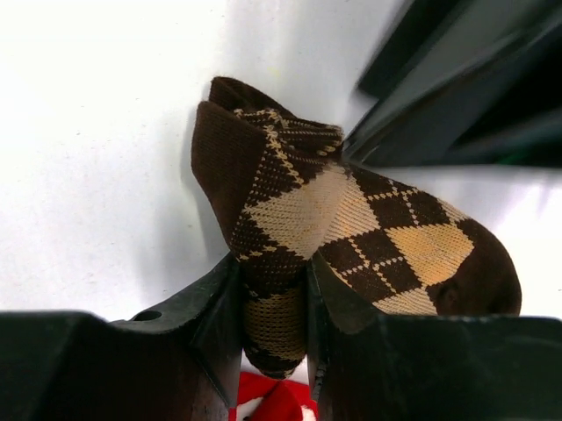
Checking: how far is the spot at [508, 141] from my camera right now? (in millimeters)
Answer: 92 mm
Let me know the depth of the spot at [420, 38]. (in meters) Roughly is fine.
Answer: 0.12 m
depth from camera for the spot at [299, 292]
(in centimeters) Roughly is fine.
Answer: 12 cm
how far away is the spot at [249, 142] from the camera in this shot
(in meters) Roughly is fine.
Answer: 0.11 m
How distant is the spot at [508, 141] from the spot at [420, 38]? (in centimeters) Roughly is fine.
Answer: 5 cm
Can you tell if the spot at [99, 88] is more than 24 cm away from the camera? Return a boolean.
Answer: false
